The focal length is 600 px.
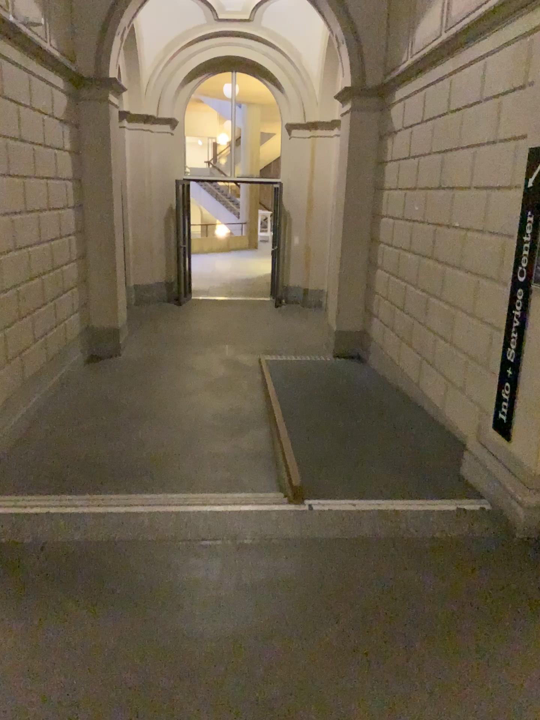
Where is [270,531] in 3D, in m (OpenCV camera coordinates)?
(0.01, 0.86, 2.87)

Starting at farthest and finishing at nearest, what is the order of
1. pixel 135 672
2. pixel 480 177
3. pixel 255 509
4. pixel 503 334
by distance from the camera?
1. pixel 480 177
2. pixel 503 334
3. pixel 255 509
4. pixel 135 672

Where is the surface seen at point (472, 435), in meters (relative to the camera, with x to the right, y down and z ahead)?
(1.28, 0.53, 3.76)

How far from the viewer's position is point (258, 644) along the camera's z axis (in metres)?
2.16

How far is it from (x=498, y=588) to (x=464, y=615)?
265 mm

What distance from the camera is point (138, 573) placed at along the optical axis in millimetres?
2525

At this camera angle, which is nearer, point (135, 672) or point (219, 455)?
point (135, 672)

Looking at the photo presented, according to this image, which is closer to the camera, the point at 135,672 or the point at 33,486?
the point at 135,672

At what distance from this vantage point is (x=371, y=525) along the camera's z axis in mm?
2938

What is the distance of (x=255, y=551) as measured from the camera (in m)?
2.71

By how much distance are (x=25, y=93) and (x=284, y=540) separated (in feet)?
13.3

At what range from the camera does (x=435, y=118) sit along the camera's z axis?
4852 millimetres

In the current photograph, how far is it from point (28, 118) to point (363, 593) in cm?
438

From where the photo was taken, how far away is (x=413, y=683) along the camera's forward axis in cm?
201

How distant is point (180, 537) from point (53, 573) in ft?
1.86

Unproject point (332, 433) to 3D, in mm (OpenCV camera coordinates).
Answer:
(450, 579, 4281)

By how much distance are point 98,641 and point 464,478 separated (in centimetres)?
222

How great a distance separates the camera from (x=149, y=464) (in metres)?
4.45

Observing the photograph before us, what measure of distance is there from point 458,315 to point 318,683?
9.47ft

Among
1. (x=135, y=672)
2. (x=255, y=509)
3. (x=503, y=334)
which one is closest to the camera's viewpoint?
(x=135, y=672)

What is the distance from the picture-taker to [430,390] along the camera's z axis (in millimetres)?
4785

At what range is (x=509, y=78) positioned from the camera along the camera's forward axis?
11.7ft
